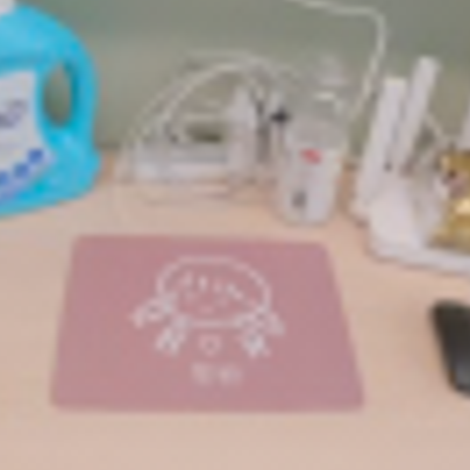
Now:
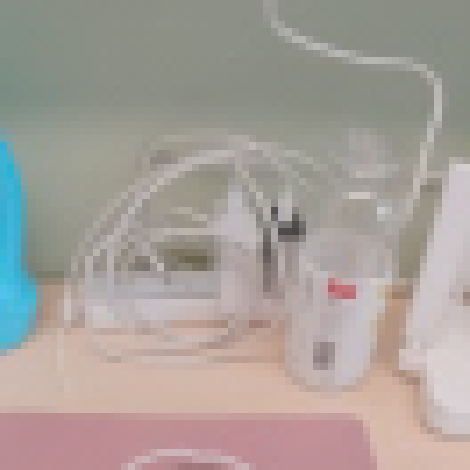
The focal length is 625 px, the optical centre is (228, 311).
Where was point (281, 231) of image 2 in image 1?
[272, 117]
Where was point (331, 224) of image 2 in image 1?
[305, 114]
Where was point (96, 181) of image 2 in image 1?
[141, 81]
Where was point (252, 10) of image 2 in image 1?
out of view
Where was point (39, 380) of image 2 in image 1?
[103, 217]
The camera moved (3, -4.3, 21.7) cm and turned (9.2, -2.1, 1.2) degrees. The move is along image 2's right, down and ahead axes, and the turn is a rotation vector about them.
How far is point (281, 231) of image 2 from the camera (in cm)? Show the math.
In image 1: (272, 117)
Lens distortion: too large to triangulate
Estimated depth ≈ 47.5 cm
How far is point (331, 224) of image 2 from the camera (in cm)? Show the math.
In image 1: (305, 114)
Lens distortion: too large to triangulate
Estimated depth ≈ 39.0 cm
